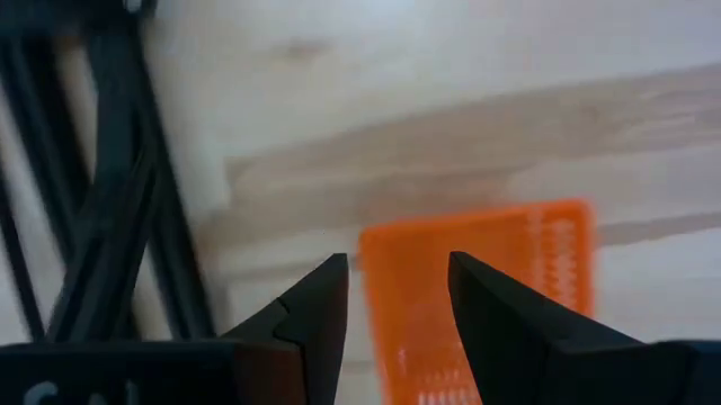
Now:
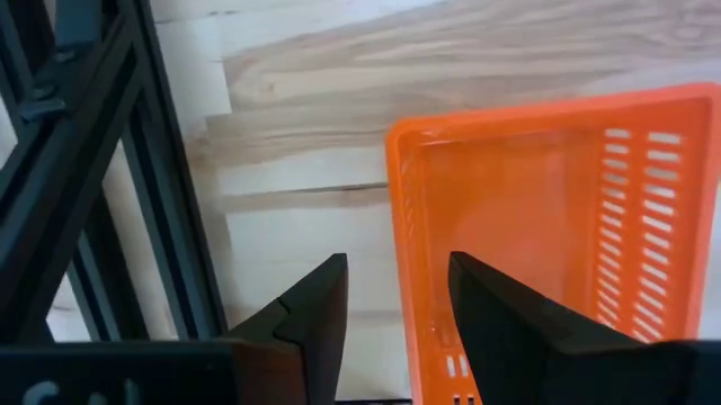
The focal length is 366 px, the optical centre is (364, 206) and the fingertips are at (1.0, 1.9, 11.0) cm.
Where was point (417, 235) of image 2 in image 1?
[385, 303]
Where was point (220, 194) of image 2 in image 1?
[223, 272]
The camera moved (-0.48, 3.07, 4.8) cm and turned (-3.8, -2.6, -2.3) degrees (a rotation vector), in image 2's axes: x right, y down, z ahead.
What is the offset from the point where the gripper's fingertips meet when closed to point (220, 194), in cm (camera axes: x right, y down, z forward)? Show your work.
In image 1: (223, 272)
Lens distortion: small
Corrected for the turn = (223, 272) rotated by (3.8, 2.6, 2.3) degrees = (241, 241)
Shift in y = 241 - 194 = 47 px
Pixels from centre = 241 - 206 = 35 px
Depth = (focal length × move down - pixels from centre × move ahead) / shift = (366 × 3.07 - 35 × 4.8) / 47 = (1123.62 - 168) / 47 = 955.62 / 47 = 20.3 cm
Right of the camera = (x - centre x) × depth / focal length = (220 - 364) × 20.3 / 366 = -8.0 cm
Down from the camera = (y - centre y) × depth / focal length = (194 - 206) × 20.3 / 366 = -0.7 cm
Offset = (right, down, depth) - fingertips = (-8.0, -0.7, 20.3) - (1.0, 1.9, 11.0) = (-9.0, -2.6, 9.3) cm
Would the fingertips close on that exact spot? no
